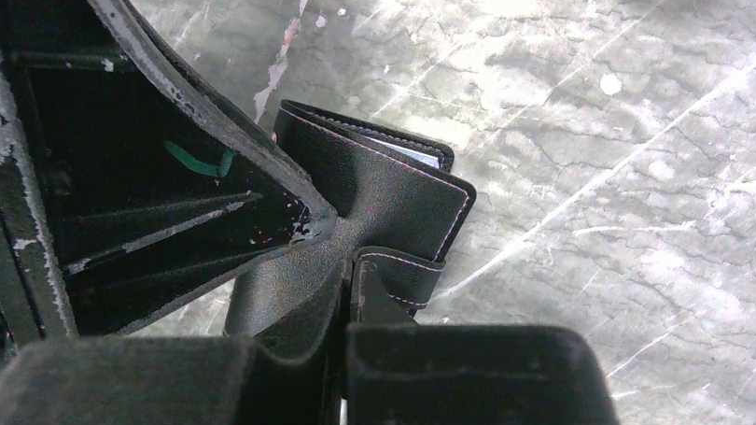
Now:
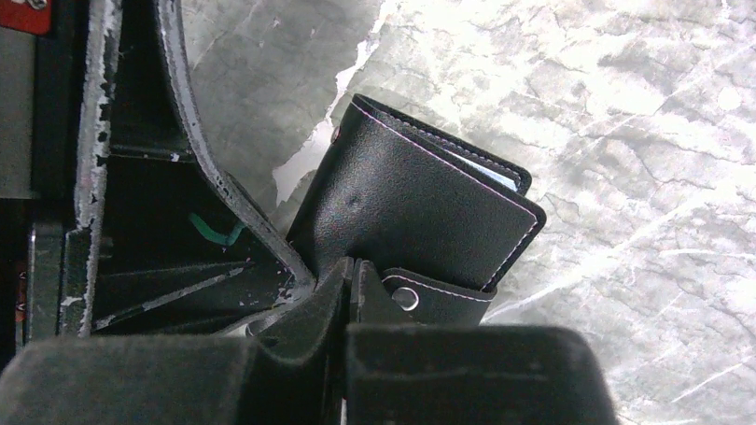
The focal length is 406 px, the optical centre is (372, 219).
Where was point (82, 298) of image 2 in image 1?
moved
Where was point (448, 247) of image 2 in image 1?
moved
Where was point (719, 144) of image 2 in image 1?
[609, 126]
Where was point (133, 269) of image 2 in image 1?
moved
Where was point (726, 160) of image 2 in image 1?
[618, 140]
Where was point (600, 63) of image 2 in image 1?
[487, 62]
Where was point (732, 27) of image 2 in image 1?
[600, 19]
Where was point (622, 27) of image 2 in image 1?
[501, 29]
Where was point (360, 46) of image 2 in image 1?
[271, 69]
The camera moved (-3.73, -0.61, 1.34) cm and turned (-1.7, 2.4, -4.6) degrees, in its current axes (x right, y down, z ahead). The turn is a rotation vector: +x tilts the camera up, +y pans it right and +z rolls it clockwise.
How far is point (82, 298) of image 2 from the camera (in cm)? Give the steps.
Match in image 1: it moved, so can't triangulate
Depth by eye: about 7.8 cm
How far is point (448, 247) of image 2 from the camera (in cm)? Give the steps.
Match in image 1: it moved, so can't triangulate
Depth by eye: about 14.5 cm
